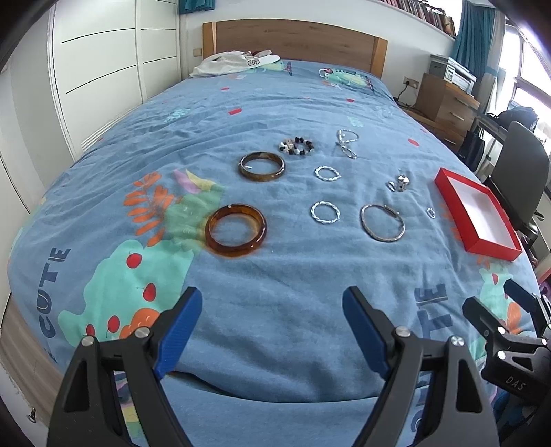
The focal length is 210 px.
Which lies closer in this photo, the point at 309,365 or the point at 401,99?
the point at 309,365

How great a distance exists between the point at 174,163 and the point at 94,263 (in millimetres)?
219

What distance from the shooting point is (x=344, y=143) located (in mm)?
410

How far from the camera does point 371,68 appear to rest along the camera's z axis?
1.26 meters

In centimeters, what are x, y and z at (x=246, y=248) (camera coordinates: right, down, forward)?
(-3.0, 1.9, 23.6)

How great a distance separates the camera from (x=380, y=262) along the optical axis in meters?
0.23

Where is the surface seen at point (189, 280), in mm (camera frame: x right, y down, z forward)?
(-87, 51, 206)

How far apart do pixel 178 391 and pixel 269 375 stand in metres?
0.09

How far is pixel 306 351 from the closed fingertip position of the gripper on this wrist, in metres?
0.09

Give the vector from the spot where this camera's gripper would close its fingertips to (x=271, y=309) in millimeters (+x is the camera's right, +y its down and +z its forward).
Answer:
(-1, 40, 62)

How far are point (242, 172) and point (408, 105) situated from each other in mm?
2097

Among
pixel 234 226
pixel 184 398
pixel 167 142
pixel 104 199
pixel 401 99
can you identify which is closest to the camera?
pixel 184 398

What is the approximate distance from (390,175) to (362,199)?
4.59 inches

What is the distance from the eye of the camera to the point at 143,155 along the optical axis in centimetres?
36.0

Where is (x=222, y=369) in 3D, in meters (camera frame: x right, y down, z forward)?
(-0.044, 0.121, 0.153)

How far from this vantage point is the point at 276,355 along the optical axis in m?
0.17

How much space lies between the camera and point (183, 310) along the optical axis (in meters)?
0.09

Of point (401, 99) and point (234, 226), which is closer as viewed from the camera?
point (234, 226)

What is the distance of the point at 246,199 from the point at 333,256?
13.8 centimetres

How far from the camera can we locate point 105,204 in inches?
10.64

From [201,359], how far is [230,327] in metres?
0.04

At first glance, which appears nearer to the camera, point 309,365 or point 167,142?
point 309,365

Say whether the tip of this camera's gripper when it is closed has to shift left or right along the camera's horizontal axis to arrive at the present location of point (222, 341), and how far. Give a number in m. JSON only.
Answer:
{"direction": "left", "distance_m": 0.045}

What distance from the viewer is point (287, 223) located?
26.6cm

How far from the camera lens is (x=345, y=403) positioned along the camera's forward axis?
13.3 cm

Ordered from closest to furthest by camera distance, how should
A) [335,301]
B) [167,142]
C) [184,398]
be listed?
[184,398] < [335,301] < [167,142]

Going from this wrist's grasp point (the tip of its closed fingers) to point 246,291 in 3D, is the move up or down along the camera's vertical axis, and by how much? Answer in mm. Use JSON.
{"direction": "down", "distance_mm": 25}
